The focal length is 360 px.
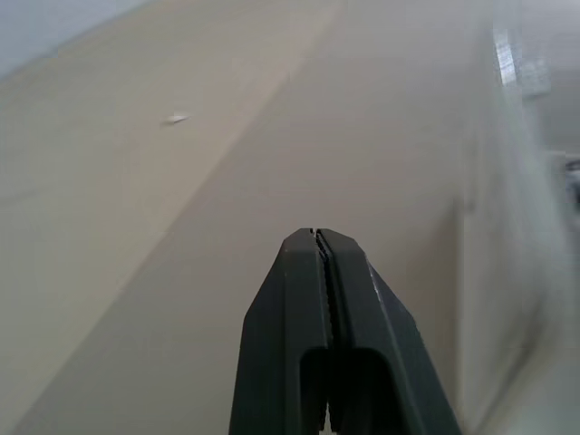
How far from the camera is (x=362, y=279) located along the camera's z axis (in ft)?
0.23

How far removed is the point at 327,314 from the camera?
2.55 inches

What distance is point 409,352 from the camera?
2.37 inches

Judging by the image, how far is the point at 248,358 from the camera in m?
0.06

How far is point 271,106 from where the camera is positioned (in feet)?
1.09

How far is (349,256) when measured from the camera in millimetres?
75

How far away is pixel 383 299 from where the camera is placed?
0.224ft

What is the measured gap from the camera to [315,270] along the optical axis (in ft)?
0.23

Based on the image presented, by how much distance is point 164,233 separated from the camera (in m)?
0.25
